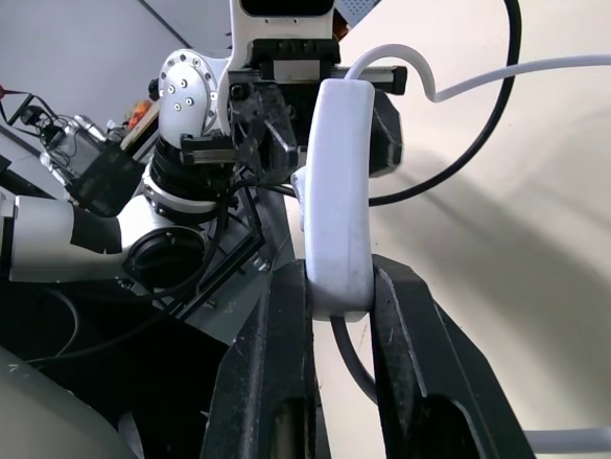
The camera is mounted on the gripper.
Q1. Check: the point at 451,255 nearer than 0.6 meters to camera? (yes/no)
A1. yes

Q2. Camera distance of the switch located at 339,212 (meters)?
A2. around 0.088 meters

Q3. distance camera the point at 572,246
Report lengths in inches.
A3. around 8.5 inches

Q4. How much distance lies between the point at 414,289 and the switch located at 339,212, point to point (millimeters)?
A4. around 23 millimeters

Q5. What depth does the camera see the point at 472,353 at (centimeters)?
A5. around 6.5 centimeters

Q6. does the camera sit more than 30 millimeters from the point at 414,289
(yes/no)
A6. yes

